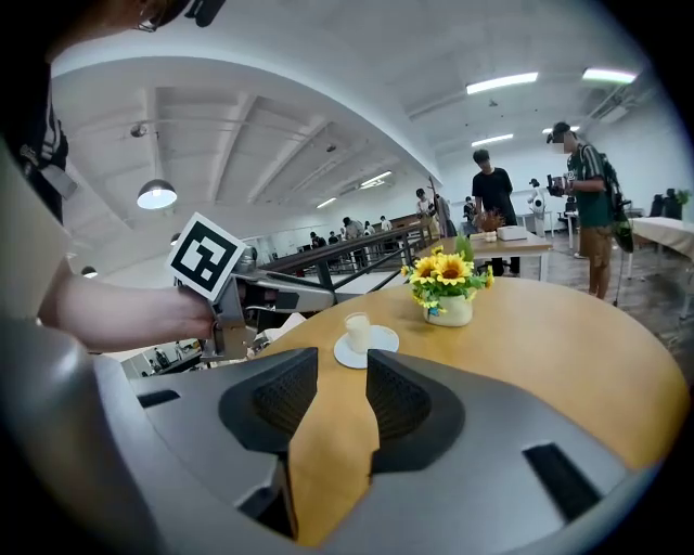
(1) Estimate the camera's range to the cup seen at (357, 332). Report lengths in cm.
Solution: Roughly 35.1 centimetres.
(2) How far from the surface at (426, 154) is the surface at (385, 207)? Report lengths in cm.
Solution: Roughly 240.2 centimetres.
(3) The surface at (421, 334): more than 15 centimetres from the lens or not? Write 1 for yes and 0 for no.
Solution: 1
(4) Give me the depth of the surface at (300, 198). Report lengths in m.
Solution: Roughly 6.036 metres.
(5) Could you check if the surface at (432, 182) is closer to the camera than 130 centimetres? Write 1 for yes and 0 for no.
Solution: 0
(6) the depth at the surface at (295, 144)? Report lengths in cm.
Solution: Roughly 331.2 centimetres.
